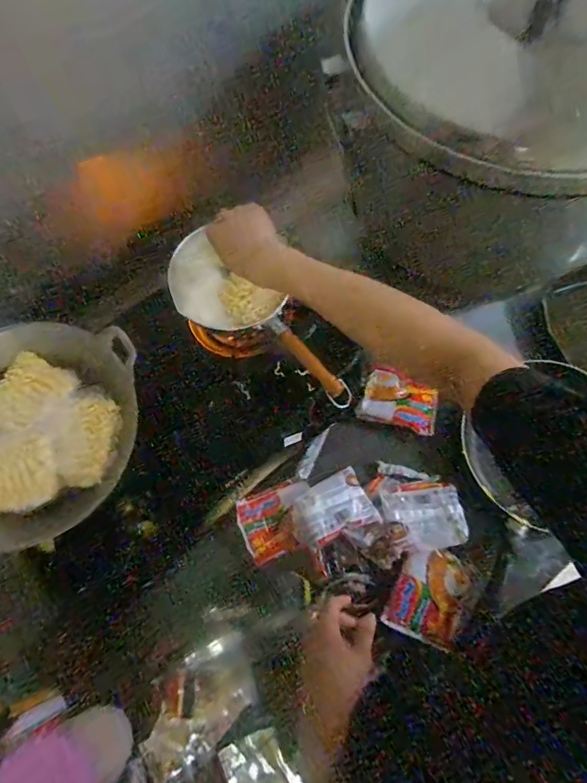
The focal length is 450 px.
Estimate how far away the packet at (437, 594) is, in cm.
65.9
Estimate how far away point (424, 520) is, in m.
0.68
